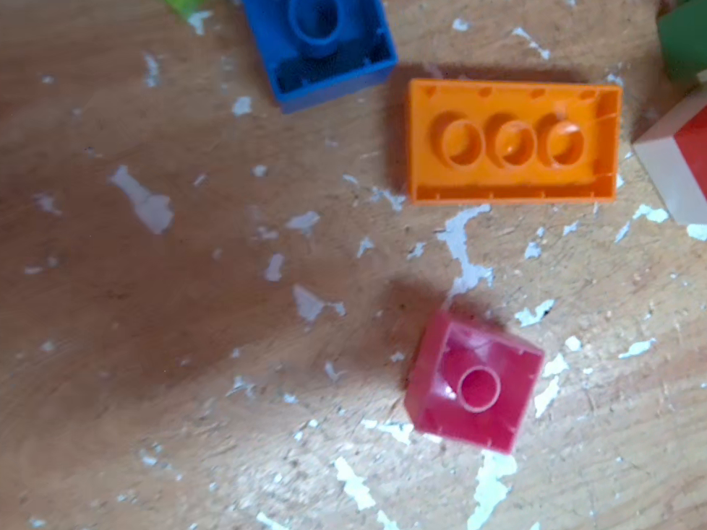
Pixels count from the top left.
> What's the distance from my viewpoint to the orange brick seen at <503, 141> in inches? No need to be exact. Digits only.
6
